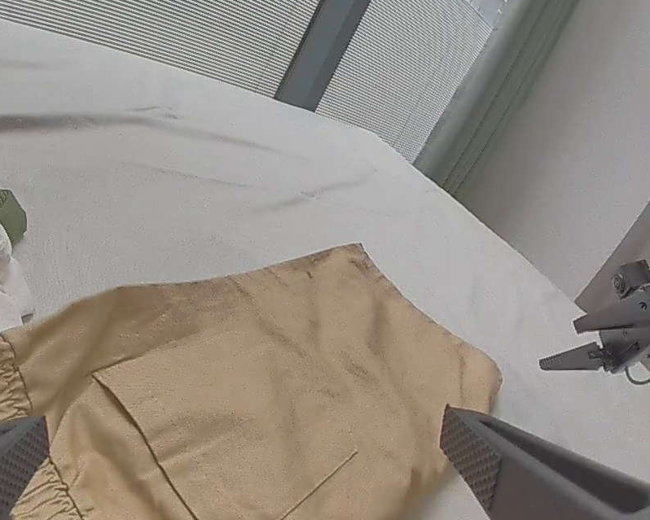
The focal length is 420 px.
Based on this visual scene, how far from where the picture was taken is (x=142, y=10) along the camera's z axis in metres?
0.983

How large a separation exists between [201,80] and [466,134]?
1.258 m

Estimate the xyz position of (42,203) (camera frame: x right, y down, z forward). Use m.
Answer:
(-0.257, -0.047, 0.327)

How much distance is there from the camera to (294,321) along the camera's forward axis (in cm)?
35.0

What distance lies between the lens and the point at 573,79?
69.56 inches

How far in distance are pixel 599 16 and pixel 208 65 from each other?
1.814 metres

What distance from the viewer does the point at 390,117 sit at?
1.693 metres

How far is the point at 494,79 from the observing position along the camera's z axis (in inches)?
67.00

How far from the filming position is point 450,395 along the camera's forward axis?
379 millimetres

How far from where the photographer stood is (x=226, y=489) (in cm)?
18.7

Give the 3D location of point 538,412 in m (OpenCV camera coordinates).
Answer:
(0.270, 0.191, 0.504)

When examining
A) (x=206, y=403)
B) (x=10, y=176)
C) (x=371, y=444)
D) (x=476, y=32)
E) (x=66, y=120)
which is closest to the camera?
(x=206, y=403)

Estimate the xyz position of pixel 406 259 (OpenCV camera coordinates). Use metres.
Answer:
(0.132, 0.000, 0.695)

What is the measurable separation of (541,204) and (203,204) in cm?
183.2

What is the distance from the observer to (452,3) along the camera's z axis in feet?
4.880

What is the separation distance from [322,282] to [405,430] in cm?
18.2

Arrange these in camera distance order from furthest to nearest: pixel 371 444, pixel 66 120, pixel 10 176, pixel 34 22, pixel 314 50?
1. pixel 314 50
2. pixel 34 22
3. pixel 66 120
4. pixel 10 176
5. pixel 371 444

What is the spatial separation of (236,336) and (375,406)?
0.368 feet

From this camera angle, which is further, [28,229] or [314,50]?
[314,50]

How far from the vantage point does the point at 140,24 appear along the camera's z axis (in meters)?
1.006

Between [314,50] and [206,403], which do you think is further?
[314,50]

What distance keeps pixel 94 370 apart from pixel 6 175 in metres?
0.259

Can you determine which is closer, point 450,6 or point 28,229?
point 28,229
